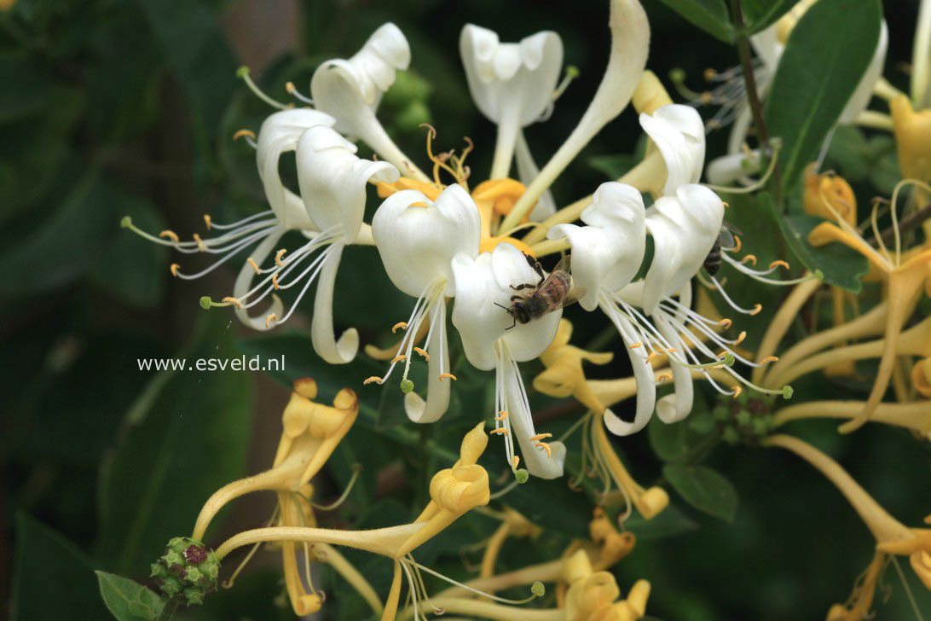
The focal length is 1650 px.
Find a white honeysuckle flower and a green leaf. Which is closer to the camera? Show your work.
White honeysuckle flower: at (329, 235), depth: about 26.7 cm
Green leaf: at (173, 452), depth: about 34.9 cm
Depths: 26.7 < 34.9
Closer: white honeysuckle flower
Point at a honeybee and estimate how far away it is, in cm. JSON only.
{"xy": [542, 293], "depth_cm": 24.7}
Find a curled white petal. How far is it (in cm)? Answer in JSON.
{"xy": [326, 315], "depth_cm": 26.5}
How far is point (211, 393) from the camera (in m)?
0.354
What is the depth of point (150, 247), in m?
0.416
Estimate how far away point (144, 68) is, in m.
0.421
